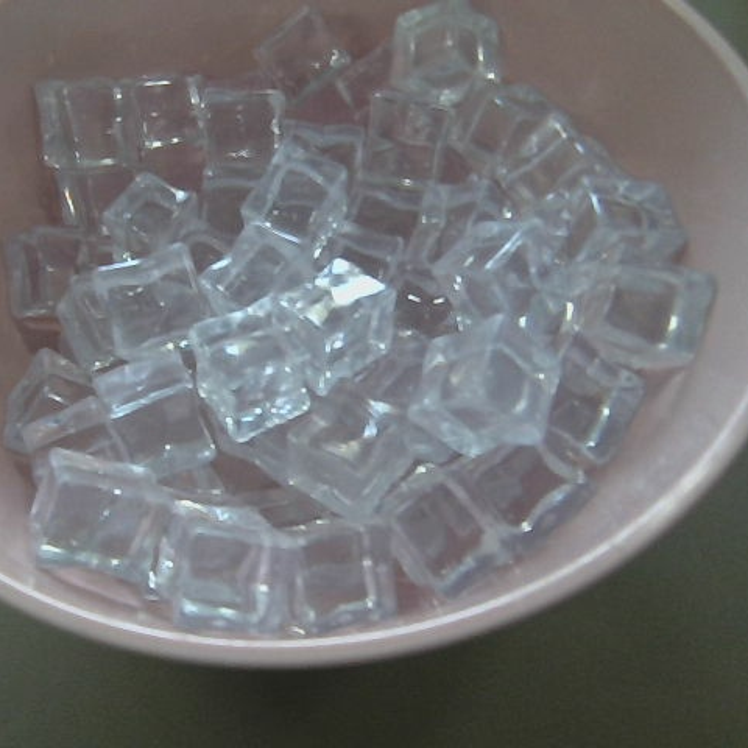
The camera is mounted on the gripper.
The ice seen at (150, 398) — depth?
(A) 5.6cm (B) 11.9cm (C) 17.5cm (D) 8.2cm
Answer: C
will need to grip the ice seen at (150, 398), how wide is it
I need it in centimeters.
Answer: 2.1cm
